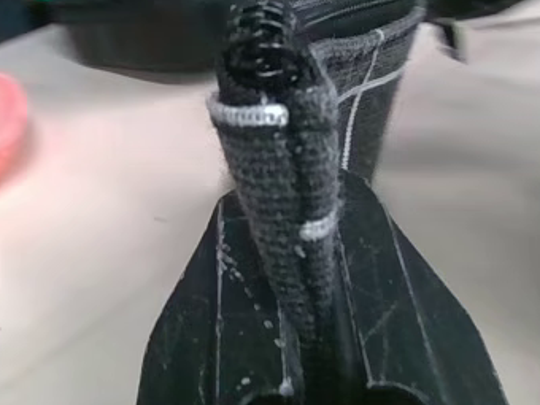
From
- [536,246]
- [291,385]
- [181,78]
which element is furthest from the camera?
[181,78]

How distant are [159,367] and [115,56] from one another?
42.3 centimetres

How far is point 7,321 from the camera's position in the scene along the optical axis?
0.236 meters

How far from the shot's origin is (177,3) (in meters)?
0.378

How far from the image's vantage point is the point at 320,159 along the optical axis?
6.2cm

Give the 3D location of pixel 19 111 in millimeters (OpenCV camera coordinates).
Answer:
(-143, -52, 346)

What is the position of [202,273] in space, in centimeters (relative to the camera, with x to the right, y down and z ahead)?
(-0.7, 0.8, 6.9)

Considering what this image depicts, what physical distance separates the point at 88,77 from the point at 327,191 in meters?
0.435

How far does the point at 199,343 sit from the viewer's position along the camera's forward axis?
2.43 inches

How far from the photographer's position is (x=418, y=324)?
0.063 metres

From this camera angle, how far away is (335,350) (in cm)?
6.3

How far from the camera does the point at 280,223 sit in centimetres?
6.3

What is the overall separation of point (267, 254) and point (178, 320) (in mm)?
11

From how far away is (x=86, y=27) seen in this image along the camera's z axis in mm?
452

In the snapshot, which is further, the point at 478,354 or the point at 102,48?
the point at 102,48

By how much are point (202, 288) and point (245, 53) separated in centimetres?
2.5

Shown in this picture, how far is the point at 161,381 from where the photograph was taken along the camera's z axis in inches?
2.38

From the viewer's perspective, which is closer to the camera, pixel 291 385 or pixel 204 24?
pixel 291 385

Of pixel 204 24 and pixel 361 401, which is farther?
pixel 204 24

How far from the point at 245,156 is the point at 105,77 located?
16.60 inches

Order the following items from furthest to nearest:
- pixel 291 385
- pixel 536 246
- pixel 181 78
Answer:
pixel 181 78, pixel 536 246, pixel 291 385

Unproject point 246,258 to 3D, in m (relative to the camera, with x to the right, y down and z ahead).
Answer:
(-0.003, 0.006, 0.069)
